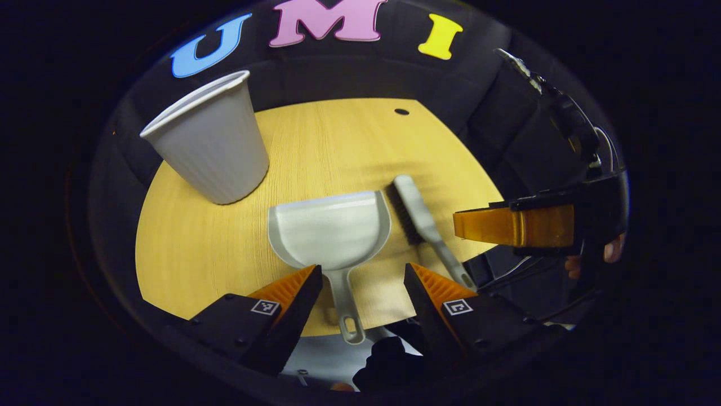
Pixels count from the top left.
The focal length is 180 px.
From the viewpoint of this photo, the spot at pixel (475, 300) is 0.067 metres away.
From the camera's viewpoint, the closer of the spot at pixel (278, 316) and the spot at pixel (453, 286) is the spot at pixel (278, 316).
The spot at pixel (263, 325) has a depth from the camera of 0.051 metres.
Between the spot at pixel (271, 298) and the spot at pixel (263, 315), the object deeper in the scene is the spot at pixel (271, 298).
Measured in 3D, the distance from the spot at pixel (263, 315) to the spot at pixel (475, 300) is 0.103 metres.
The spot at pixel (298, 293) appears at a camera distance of 0.092 metres.
